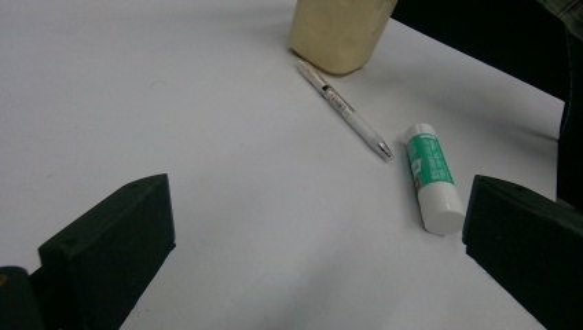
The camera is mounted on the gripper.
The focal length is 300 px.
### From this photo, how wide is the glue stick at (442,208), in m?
Something like 0.024 m.

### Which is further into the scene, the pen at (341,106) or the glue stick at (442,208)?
The pen is further away.

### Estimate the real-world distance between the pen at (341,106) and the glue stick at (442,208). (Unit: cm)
12.5 cm

